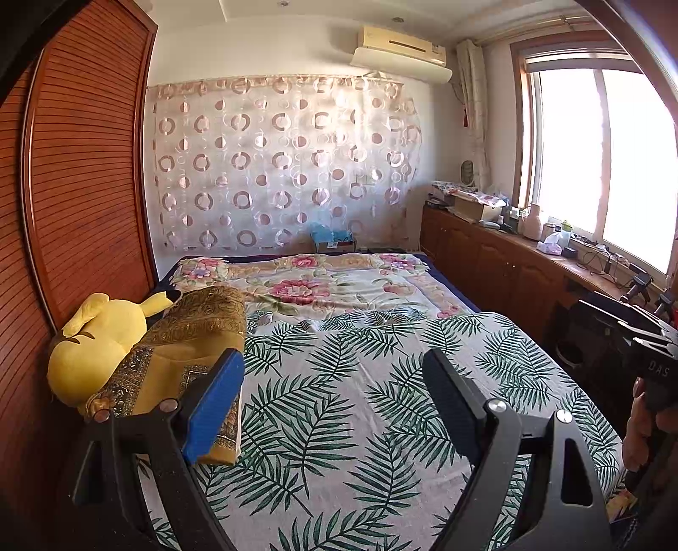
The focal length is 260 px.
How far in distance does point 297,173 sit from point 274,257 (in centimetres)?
78.9

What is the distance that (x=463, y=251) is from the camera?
174.3 centimetres

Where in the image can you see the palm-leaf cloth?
[360, 403]

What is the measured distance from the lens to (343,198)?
6.643ft

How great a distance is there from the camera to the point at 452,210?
72.65 inches

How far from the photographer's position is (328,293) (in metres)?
1.138

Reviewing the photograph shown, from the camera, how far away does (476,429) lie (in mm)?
63

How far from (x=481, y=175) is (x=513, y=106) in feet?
2.295

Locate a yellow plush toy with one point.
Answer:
(97,339)

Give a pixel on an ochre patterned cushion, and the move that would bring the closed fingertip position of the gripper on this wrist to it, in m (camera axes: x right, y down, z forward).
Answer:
(195, 339), offset (-0.186, 0.039, 0.187)

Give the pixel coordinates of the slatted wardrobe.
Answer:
(84,170)

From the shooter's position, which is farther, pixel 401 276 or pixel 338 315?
pixel 401 276

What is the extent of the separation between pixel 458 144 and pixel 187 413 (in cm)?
266.7

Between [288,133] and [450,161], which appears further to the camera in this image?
[450,161]

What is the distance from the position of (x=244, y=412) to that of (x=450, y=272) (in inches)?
76.44

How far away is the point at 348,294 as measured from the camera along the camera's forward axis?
1140mm

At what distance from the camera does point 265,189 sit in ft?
6.087

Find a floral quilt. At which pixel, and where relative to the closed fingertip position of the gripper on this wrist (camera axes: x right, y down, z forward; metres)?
(322, 284), offset (-0.045, -0.037, 1.084)

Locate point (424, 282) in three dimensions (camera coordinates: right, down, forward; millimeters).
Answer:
(468, -12, 1286)

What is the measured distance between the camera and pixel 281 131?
1694mm

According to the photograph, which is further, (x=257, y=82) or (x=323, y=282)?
(x=257, y=82)

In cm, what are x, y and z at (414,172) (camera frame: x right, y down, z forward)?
(70.7, -97.2, 203.9)
